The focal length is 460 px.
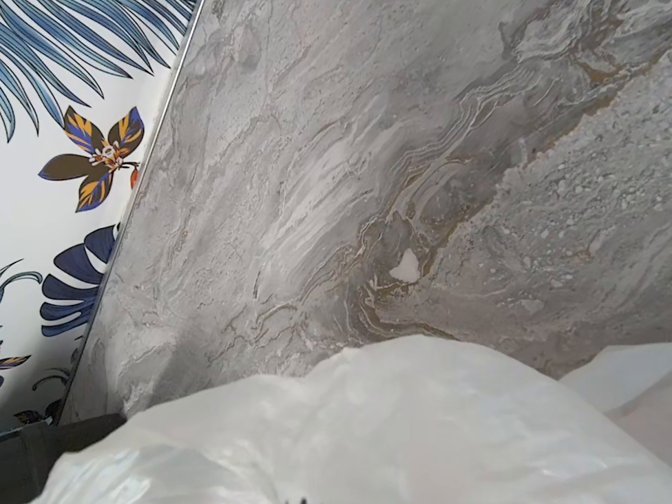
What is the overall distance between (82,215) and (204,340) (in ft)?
0.793

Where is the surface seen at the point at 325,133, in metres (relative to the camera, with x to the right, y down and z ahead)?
(-0.009, -0.079, 0.336)

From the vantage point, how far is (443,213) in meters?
0.278

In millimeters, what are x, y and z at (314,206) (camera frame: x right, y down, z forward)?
(-18, -31, 345)

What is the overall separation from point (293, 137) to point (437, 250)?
145mm

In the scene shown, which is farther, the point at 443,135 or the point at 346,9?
the point at 346,9

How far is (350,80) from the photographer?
0.321 m

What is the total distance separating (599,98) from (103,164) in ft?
1.607

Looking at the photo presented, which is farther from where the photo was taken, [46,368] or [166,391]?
[46,368]

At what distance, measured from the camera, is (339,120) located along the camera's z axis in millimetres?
328

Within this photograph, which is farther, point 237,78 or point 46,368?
point 46,368

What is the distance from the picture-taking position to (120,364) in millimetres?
570

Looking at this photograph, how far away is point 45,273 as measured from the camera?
0.570 meters

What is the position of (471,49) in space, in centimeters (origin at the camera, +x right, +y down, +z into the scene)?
(7.3, -10.3, 26.7)

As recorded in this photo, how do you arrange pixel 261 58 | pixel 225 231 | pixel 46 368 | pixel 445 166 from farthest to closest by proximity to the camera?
pixel 46 368, pixel 225 231, pixel 261 58, pixel 445 166

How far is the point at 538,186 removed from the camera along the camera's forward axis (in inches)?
9.63

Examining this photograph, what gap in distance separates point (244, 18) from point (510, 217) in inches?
10.79

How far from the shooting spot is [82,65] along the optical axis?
436mm

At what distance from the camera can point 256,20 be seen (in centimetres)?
38.2

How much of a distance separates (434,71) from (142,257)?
1.271ft

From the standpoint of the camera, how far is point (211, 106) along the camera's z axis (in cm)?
42.6

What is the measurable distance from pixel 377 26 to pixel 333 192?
0.103m

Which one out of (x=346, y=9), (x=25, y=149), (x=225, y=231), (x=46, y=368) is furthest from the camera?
(x=46, y=368)
